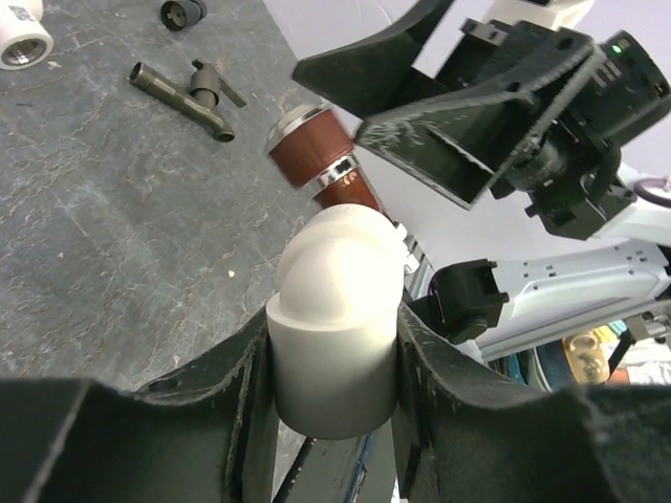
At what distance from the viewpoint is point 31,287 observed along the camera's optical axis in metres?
0.223

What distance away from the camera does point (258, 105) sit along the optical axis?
0.535 m

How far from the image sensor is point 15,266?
221 mm

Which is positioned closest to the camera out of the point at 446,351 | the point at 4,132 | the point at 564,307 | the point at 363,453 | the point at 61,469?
the point at 61,469

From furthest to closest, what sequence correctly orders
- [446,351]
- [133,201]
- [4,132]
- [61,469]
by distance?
[133,201] → [4,132] → [446,351] → [61,469]

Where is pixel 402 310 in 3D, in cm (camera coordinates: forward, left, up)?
(12.5, -1.8, -1.8)

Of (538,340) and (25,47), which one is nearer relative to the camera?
(25,47)

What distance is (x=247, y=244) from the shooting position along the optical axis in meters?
0.394

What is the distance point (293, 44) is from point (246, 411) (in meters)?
0.792

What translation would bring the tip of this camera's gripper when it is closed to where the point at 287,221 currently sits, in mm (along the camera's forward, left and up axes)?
(322, 60, 54)

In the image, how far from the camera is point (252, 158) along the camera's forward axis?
46.6cm

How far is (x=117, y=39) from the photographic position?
0.366 m

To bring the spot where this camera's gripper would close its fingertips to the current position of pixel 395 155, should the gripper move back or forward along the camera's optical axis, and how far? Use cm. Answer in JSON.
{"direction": "forward", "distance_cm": 5.6}

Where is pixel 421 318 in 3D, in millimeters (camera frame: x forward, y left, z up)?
(523, -102, -83)

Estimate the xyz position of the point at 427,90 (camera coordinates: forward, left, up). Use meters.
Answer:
(0.277, -0.058, 0.110)

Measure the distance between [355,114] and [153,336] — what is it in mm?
206

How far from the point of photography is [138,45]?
0.386 meters

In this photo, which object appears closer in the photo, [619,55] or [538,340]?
[619,55]

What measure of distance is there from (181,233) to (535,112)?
0.265 m

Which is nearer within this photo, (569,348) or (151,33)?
(151,33)

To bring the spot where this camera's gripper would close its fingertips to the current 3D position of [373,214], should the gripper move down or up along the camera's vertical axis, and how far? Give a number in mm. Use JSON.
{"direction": "up", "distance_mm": 30}

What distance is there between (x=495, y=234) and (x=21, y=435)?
0.829 m

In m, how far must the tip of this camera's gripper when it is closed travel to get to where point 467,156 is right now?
0.121

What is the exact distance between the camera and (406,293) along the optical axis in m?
0.662

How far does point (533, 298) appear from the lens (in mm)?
477

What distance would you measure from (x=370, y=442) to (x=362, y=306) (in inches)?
14.29

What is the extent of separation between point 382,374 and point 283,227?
36.7 cm
